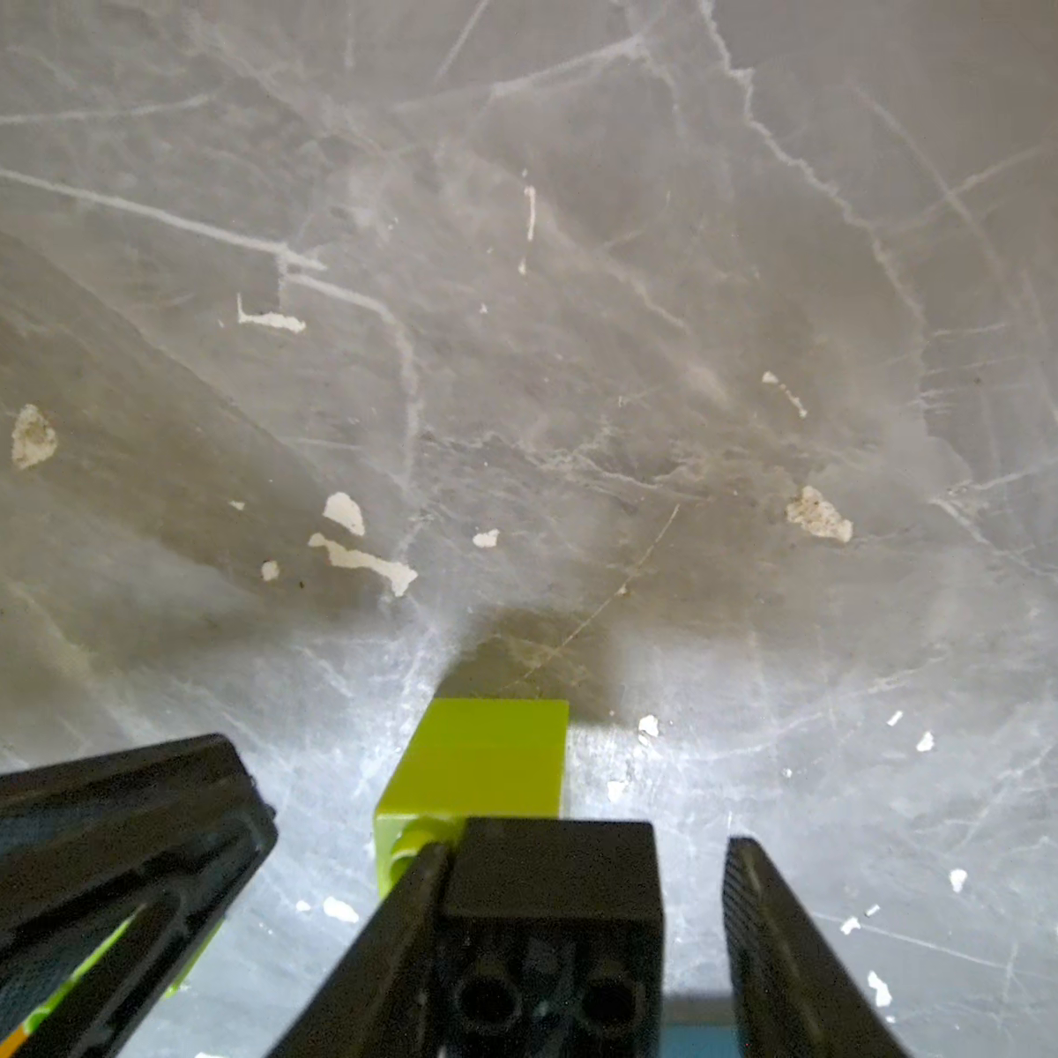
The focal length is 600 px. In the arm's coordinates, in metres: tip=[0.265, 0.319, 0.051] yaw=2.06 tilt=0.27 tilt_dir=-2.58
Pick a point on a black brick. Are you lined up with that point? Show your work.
Black brick: pixel (554, 879)
Going straight down, the gripper lands at: (583, 871)
Error right in the picture: about -0.003 m
Error up in the picture: about 0.012 m
Picture right, in the arm's axes = (cos(yaw), sin(yaw)) = (cos(2.06), sin(2.06)) = (-0.470, 0.883)
Picture up, in the arm's axes = (-sin(yaw), cos(yaw)) = (-0.883, -0.470)
Move = error right * picture right + error up * picture up = -0.003 * (-0.470, 0.883) + 0.012 * (-0.883, -0.470) = (-0.009, -0.008) m
New position = tip + move = (0.265, 0.319) + (-0.009, -0.008) = (0.256, 0.311) m
Length of the move = sqrt((-0.009)^2 + (-0.008)^2) = 0.012 m
Lined up (within 0.02 m)? 0.012 < 0.02, so yes
